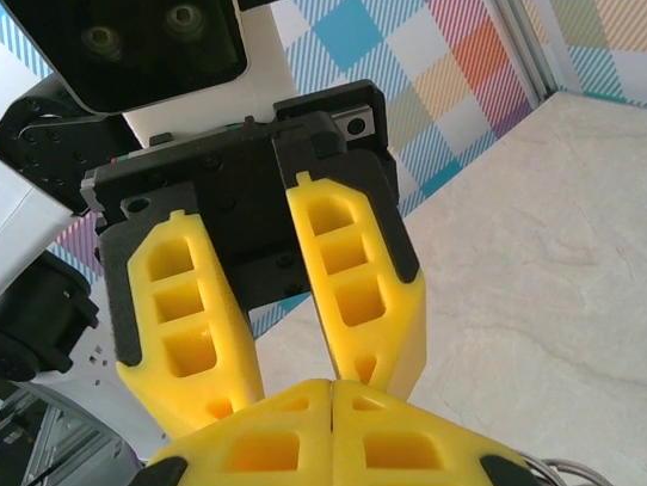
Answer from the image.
1. Could you estimate how far the spot at 173,69 is from the camera? Use a full sentence.
The spot at 173,69 is at a depth of 11.4 cm.
2. depth from camera for the spot at 431,289
Use a full sentence.
From the lens, the spot at 431,289 is about 66.9 cm away.
3. The spot at 170,325 to the spot at 431,289, how far? Use a full sentence.
A straight line from the spot at 170,325 to the spot at 431,289 would be 59.5 cm long.
4. From the camera's point of view, how much farther is the spot at 79,146 than the spot at 165,268? Use a full sentence.
The front-to-back separation from the spot at 165,268 back to the spot at 79,146 is 9.8 cm.
5. Is the distance from the camera to the spot at 552,234 smaller than the distance from the camera to the spot at 170,325?
no
